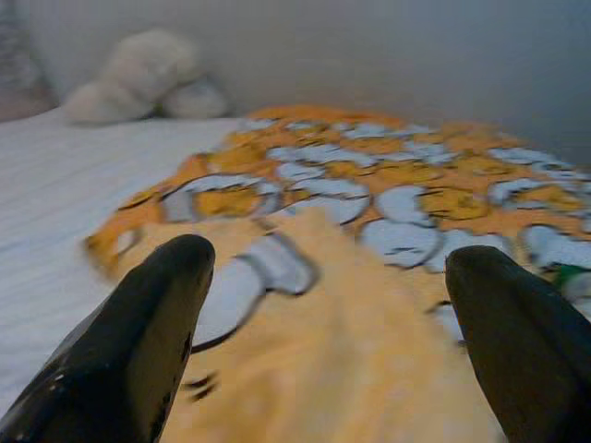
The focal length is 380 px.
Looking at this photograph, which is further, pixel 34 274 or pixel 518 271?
pixel 34 274

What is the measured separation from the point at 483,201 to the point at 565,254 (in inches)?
7.03

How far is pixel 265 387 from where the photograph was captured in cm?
22.9

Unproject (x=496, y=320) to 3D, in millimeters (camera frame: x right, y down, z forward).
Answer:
(42, 21, 79)

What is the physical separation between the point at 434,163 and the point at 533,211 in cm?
27.0

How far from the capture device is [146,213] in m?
0.535

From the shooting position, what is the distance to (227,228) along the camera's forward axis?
43.6 centimetres

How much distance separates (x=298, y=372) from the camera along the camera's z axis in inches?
9.09

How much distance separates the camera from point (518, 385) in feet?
0.235

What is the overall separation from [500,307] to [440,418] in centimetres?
15.4

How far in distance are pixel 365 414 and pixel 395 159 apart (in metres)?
0.688

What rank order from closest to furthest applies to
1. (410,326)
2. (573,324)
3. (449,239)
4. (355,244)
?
(573,324) < (410,326) < (355,244) < (449,239)

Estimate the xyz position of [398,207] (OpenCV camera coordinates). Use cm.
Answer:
(15.2, -2.1, 57.9)

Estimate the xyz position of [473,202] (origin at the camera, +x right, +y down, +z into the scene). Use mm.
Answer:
(280, -30, 605)

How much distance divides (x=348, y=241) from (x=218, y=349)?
0.155 metres

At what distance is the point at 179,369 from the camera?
82 millimetres

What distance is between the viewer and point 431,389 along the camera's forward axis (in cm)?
21.3

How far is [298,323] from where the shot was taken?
0.267 metres

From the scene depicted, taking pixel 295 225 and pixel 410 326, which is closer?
pixel 410 326

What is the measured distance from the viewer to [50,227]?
0.520 meters

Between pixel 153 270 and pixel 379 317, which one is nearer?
pixel 153 270

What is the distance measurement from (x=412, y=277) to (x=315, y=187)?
0.298 m

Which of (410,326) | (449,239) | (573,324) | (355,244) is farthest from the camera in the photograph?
(449,239)
